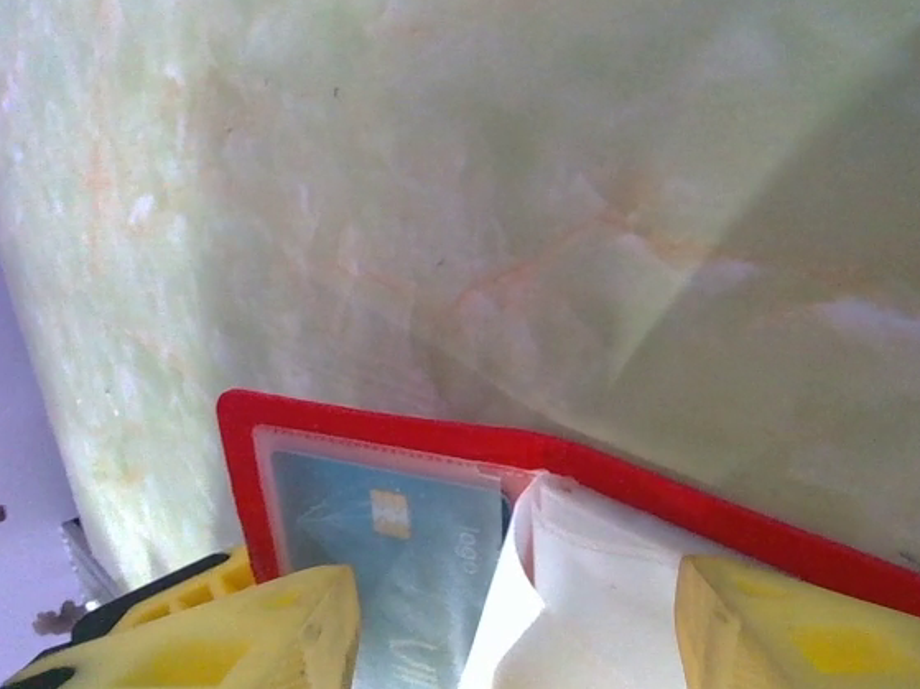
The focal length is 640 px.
If this photo were rotated 90 degrees counterclockwise, would the blue card seen at (385,558) end up above or below the white pocket leaves seen at (632,620)? below
If I tell someone standing where the camera is to look right of the white pocket leaves seen at (632,620) to find the blue card seen at (385,558), is that correct advice? no
